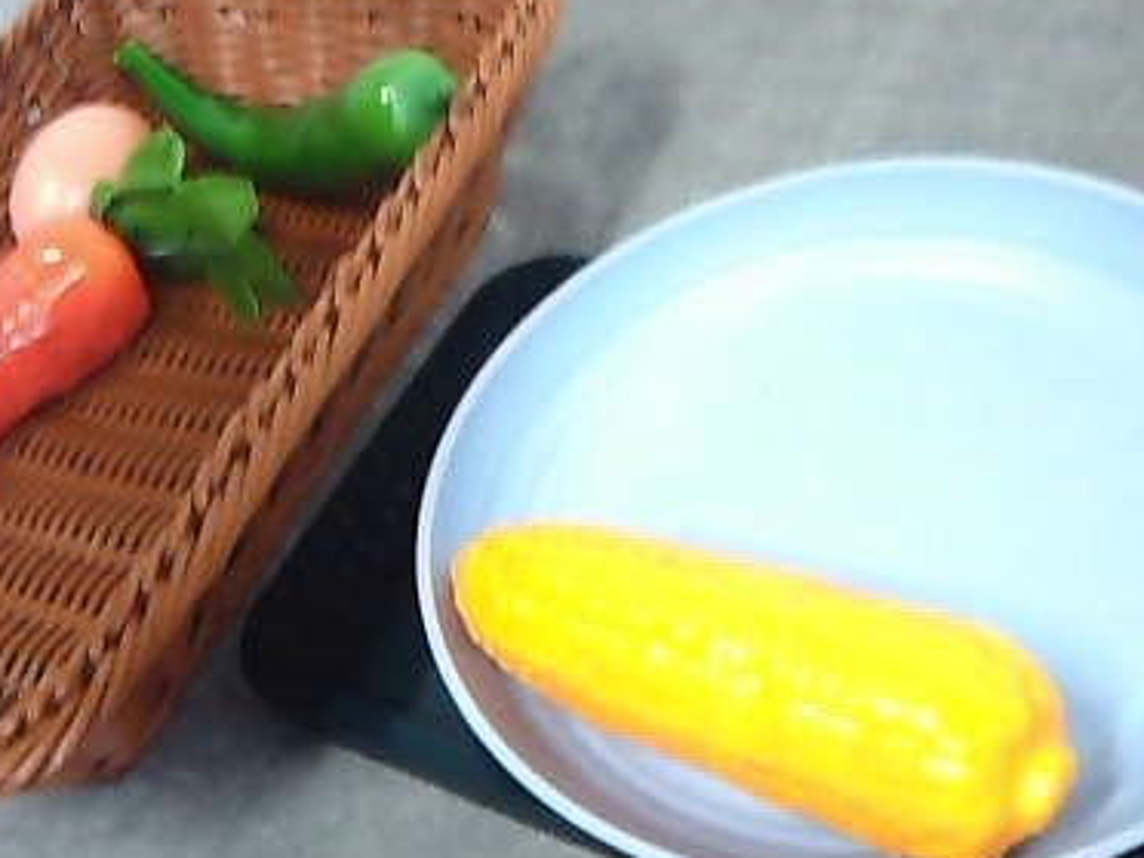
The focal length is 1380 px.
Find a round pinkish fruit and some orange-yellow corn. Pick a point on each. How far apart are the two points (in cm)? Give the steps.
Round pinkish fruit: at (75, 161), depth ≈ 41.7 cm
Orange-yellow corn: at (761, 690), depth ≈ 25.9 cm
Offset across the image ≈ 22.9 cm
Depth offset = 41.7 - 25.9 = 15.8 cm
Straight-line distance = sqrt(offset across the image^2 + depth offset^2) = sqrt(22.9^2 + 15.8^2) = 27.8 cm
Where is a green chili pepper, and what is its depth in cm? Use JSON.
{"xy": [290, 127], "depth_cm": 41.0}
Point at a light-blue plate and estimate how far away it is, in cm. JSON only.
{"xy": [951, 352], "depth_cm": 33.9}
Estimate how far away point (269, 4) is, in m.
0.442
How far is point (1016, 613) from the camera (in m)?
0.297
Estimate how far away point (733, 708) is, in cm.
26.2
